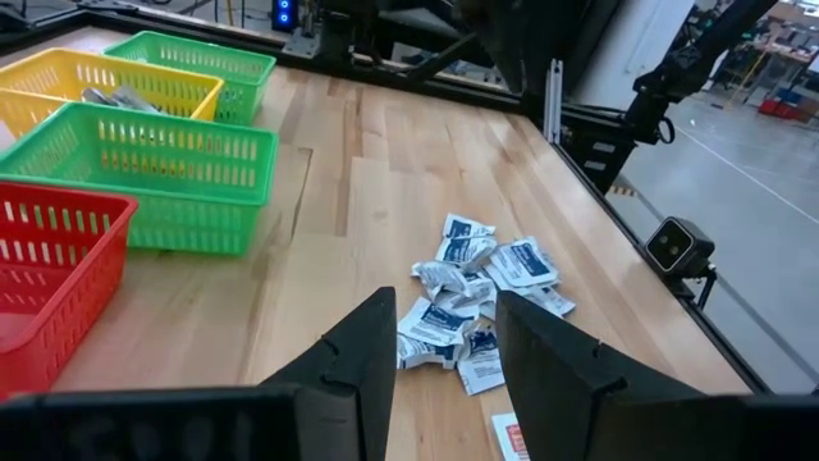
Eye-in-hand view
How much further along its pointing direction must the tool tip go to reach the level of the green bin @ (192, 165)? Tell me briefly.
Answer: 26.3 centimetres more.
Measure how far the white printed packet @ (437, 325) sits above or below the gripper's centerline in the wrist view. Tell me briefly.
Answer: A correction of 10.8 centimetres down.
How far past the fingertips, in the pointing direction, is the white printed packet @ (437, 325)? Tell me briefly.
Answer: About 16.1 centimetres along the axis.
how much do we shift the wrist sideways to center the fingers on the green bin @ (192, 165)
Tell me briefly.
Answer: 20.5 centimetres left, approximately.
